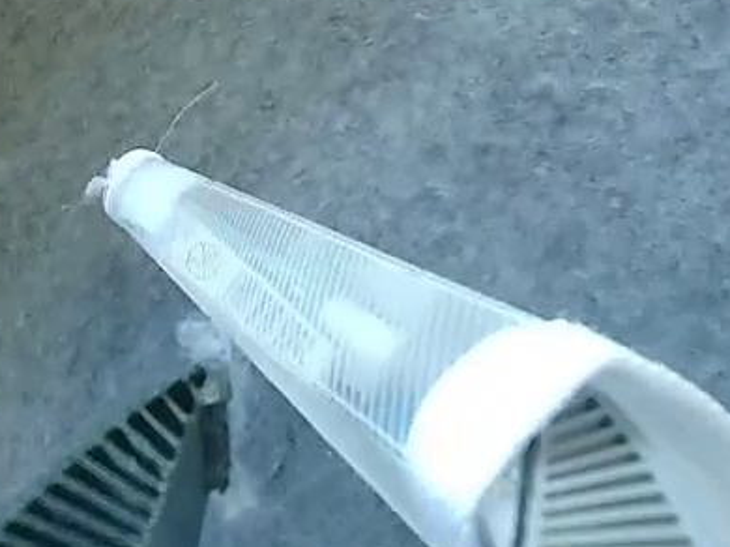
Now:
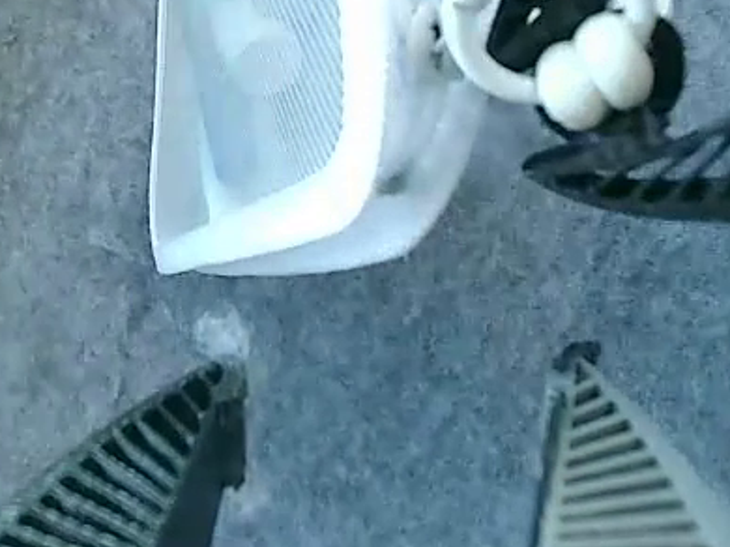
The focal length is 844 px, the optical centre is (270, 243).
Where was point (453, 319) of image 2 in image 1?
hidden
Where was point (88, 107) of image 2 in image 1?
[326, 189]
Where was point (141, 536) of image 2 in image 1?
on the gripper
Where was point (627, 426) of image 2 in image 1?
on the gripper
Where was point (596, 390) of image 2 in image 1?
on the gripper
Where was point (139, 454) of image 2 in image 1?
on the gripper
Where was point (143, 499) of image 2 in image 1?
on the gripper
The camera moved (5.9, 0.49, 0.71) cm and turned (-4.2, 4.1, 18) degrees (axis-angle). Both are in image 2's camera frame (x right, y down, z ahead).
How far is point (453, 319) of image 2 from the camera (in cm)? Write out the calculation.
In image 1: hidden, so can't triangulate
Estimated depth ≈ 28.1 cm
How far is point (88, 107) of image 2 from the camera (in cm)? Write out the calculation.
In image 1: (326, 189)
Lens distortion: small
With the camera's turn undone = (326, 189) rotated by (4.2, -4.1, -18) degrees = (237, 122)
Disparity in x = 237 − 88 = 149 px
Pixels from centre = 237 − 270 = -33 px
Depth = (focal length × move right − pixels from centre × move ahead) / disparity = (844 × 5.9 − (-33) × 0.71) / 149 = (4979.6 − (-23.43)) / 149 = 5003.03 / 149 = 33.6 cm
